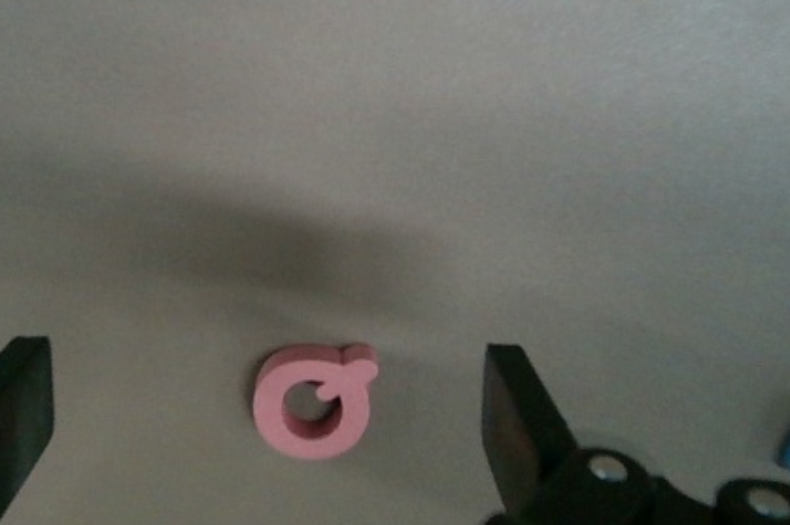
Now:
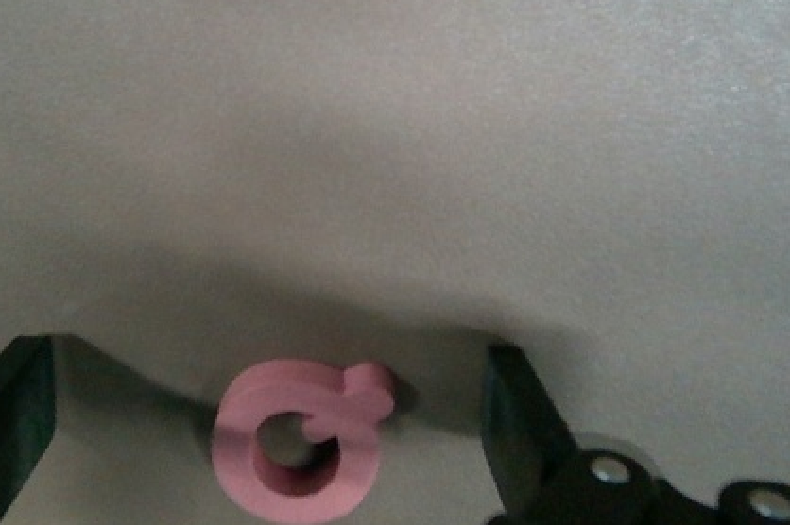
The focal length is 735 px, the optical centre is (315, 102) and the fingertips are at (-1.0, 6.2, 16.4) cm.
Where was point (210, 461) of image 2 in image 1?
[249, 420]
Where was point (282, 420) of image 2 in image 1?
[299, 386]
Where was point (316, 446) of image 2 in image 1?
[325, 403]
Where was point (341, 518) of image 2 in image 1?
[346, 452]
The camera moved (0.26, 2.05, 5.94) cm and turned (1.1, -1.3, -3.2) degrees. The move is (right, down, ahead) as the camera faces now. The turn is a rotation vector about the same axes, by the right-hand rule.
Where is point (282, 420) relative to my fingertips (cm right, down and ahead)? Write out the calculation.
Match in image 1: (299, 386)
Lens distortion: small
Without the rotation = (299, 386) rotated by (-1.1, 1.3, 3.2) degrees = (299, 401)
Parallax in y = 401 - 420 = -19 px
Pixels from centre = 401 - 102 = 299 px
Depth = (focal length * move down - pixels from centre * move ahead) / parallax = (735 * 2.05 - 299 * 5.94) / (-19) = (1506.75 - 1776.06) / (-19) = -269.31 / (-19) = 14.2 cm
Right of the camera = (x - centre x) * depth / focal length = (282 - 315) * 14.2 / 735 = -0.6 cm
Down from the camera = (y - centre y) * depth / focal length = (420 - 102) * 14.2 / 735 = 6.1 cm
From the fingertips = (right, down, depth) - fingertips = (-0.6, 6.1, 14.2) - (-1.0, 6.2, 16.4) = (0.4, -0.1, -2.2) cm
Is that point where the fingertips would close? yes
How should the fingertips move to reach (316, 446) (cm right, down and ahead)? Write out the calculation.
Match in image 1: (325, 403)
Lens distortion: small
Without the rotation = (325, 403) rotated by (-1.1, 1.3, 3.2) degrees = (324, 420)
Parallax in y = 420 - 446 = -26 px
Pixels from centre = 420 - 102 = 318 px
Depth = (focal length * move down - pixels from centre * move ahead) / parallax = (735 * 2.05 - 318 * 5.94) / (-26) = (1506.75 - 1888.92) / (-26) = -382.17 / (-26) = 14.7 cm
Right of the camera = (x - centre x) * depth / focal length = (316 - 315) * 14.7 / 735 = 0.0 cm
Down from the camera = (y - centre y) * depth / focal length = (446 - 102) * 14.7 / 735 = 6.9 cm
From the fingertips = (right, down, depth) - fingertips = (0.0, 6.9, 14.7) - (-1.0, 6.2, 16.4) = (1.0, 0.7, -1.7) cm
Is that point where the fingertips would close? yes
